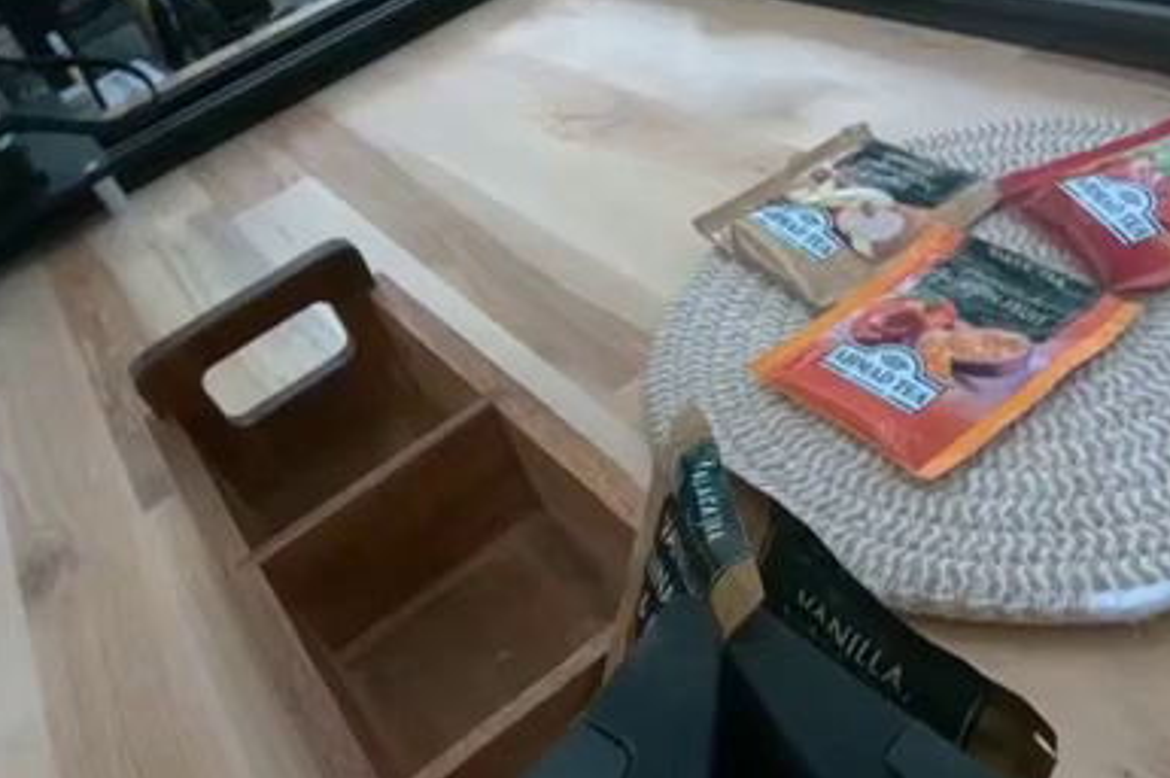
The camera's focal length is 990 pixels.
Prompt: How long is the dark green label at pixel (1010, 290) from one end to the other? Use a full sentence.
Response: The length of the dark green label at pixel (1010, 290) is about 38 millimetres.

